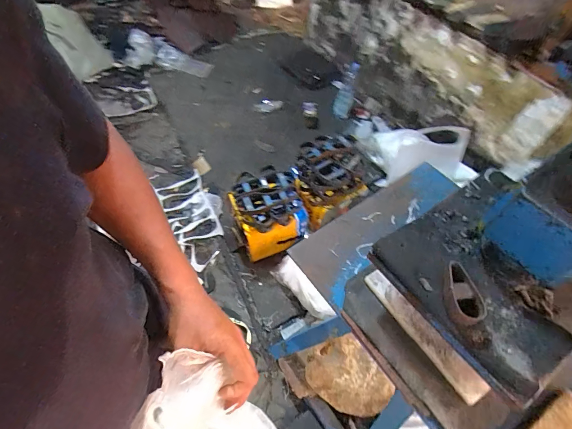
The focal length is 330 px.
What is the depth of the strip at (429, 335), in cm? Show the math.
Opposite edges: (365, 275), (482, 398)
Physical span ≈ 27.2 cm
Span in the image = √((482 - 365)² + (398 - 275)²) = 170 px
Depth = focal length · physical span / span in the image = 330 · 27.2 / 170 = 52.8 cm
